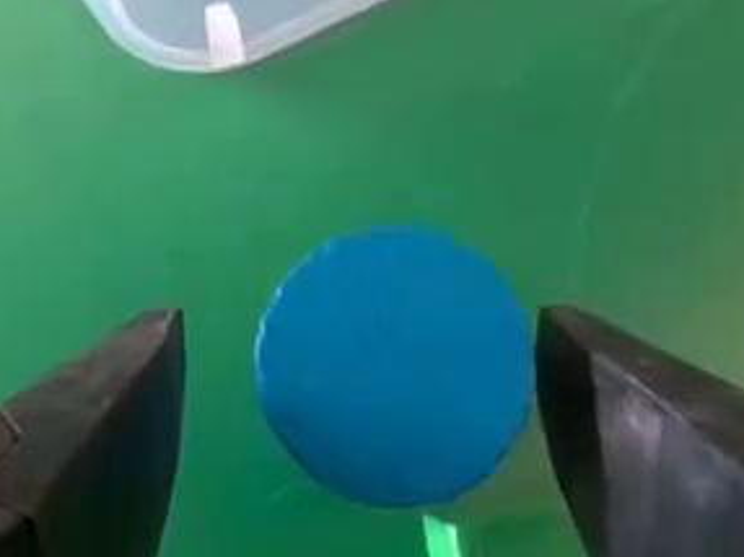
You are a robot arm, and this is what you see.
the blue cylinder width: 1.2in
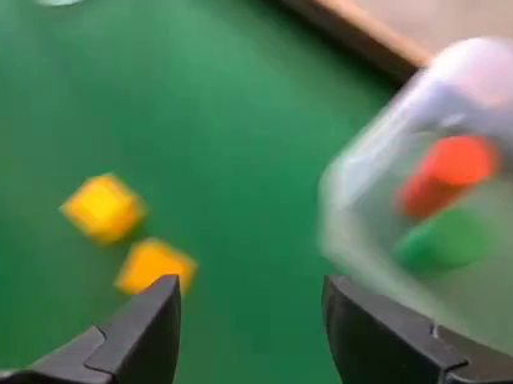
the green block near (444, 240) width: 1.5in
